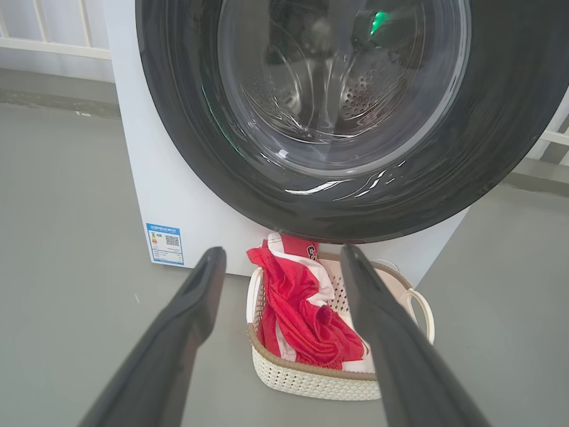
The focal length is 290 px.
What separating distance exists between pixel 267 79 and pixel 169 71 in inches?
5.60

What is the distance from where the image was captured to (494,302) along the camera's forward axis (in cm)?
76.1

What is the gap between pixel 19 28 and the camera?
1.260 meters

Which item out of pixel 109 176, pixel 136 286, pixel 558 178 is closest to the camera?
pixel 136 286

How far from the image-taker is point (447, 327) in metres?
0.672

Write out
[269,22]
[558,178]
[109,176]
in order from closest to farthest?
[269,22]
[109,176]
[558,178]

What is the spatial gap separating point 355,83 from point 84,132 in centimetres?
124.8

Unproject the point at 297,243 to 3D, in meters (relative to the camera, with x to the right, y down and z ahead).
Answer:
(0.028, 0.059, 0.557)

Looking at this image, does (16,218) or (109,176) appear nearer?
(16,218)

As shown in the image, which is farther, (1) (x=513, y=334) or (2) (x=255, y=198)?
(1) (x=513, y=334)

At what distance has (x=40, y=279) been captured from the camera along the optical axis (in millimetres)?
631

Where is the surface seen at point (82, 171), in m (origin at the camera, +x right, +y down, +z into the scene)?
(-0.699, -0.145, 0.988)

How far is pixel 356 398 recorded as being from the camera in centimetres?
46.9

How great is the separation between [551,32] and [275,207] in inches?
15.88

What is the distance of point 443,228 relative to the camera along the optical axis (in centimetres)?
55.4

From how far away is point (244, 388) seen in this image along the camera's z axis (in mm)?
506

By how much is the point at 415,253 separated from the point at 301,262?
254 millimetres

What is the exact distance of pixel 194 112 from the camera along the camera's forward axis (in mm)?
430

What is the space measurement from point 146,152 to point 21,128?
1.107 metres

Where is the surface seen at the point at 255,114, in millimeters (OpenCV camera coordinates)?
(-45, -159, 471)

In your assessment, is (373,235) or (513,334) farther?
(513,334)

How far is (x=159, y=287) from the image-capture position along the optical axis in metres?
0.656

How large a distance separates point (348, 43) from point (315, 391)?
1.753 ft
